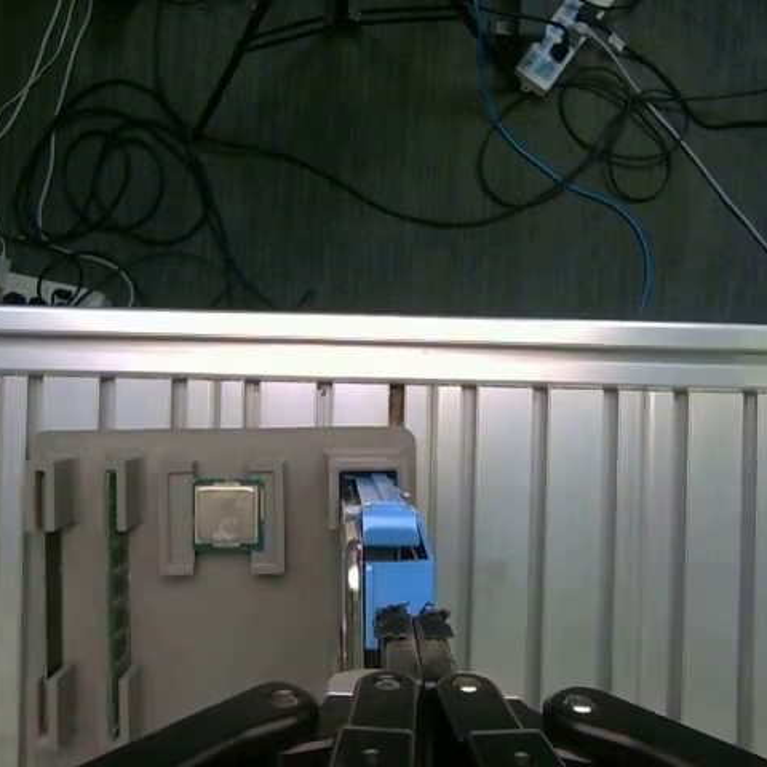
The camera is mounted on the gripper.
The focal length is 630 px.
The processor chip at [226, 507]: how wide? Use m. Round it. approximately 0.03 metres
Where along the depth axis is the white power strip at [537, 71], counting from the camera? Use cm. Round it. approximately 116 centimetres
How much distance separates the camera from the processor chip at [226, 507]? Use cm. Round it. approximately 33 centimetres
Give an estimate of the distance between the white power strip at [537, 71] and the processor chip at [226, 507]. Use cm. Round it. approximately 114 centimetres
